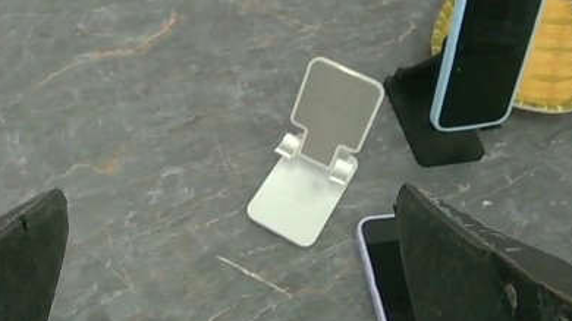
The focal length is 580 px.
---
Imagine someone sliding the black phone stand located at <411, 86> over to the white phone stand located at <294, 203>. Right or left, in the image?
left
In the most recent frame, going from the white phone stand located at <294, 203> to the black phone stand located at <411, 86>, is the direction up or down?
up
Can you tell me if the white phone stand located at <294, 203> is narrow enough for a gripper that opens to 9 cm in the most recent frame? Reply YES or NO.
YES.
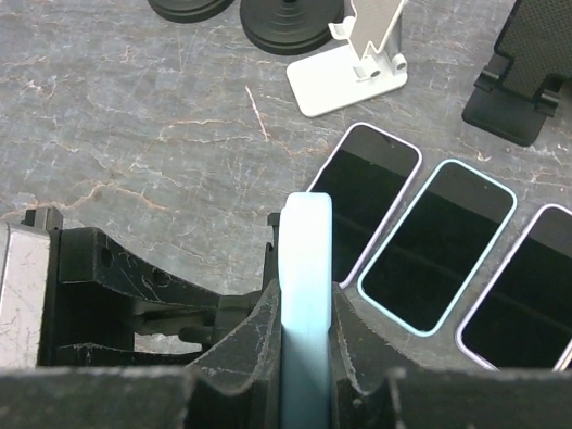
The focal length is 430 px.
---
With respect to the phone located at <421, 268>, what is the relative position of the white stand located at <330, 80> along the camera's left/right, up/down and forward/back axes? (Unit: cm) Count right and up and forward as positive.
-7.3, 17.9, 6.6
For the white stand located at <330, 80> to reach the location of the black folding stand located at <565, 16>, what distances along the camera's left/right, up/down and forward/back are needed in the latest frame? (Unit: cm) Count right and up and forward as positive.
16.3, 0.6, -11.7
